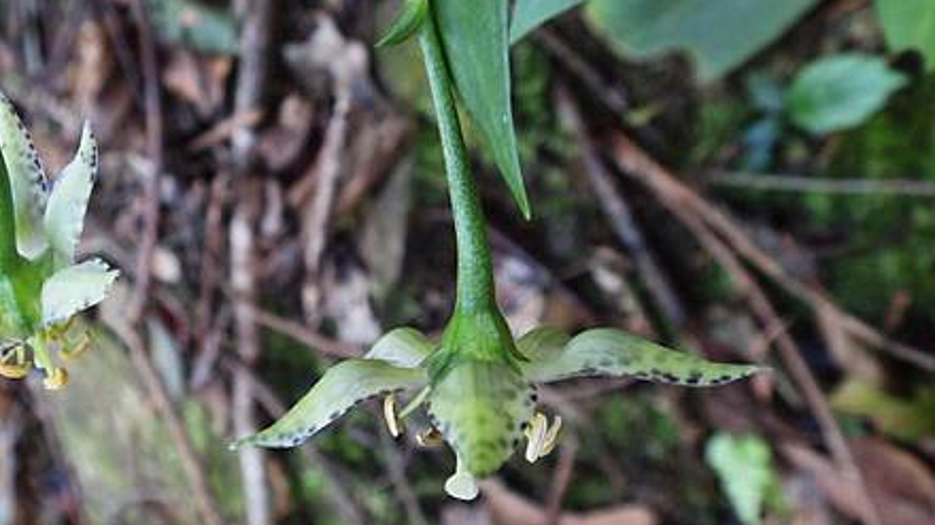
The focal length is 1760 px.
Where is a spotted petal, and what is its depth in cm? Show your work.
Pixel: (619, 360)
Opposite edges: (519, 347), (757, 370)
Size in the image = sqrt((757 - 519)**2 + (370 - 347)**2) = 239 px
True size ~ 2.1 cm
Distance from the camera = focal length * true size / size in the image = 1760 * 2.1 / 239 = 15.5 cm
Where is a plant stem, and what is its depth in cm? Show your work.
Pixel: (460, 185)
Opposite edges: (428, 15), (485, 313)
Size in the image = sqrt((485 - 428)**2 + (313 - 15)**2) = 303 px
True size ~ 2.7 cm
Distance from the camera = focal length * true size / size in the image = 1760 * 2.7 / 303 = 15.7 cm
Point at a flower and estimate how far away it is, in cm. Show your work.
Pixel: (483, 390)
Opposite edges: (236, 445), (755, 368)
Size in the image = sqrt((755 - 236)**2 + (445 - 368)**2) = 525 px
True size ~ 4.6 cm
Distance from the camera = focal length * true size / size in the image = 1760 * 4.6 / 525 = 15.4 cm
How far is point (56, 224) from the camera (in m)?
0.165
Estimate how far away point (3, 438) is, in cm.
35.1
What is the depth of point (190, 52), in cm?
27.1
